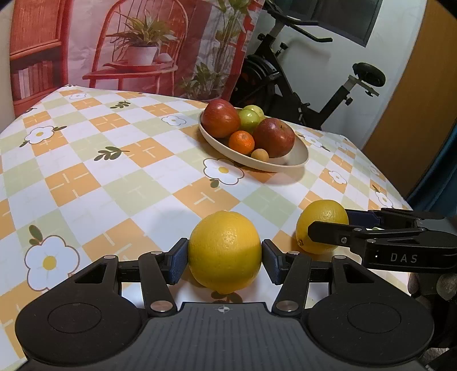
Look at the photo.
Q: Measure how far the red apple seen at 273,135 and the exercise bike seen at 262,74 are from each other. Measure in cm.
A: 114.7
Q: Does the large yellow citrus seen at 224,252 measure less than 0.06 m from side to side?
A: Yes.
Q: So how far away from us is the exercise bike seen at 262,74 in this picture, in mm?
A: 1202
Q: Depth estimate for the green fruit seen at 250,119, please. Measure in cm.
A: 33.9
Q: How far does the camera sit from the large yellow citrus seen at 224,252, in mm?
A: 126
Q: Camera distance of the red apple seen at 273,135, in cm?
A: 29.5
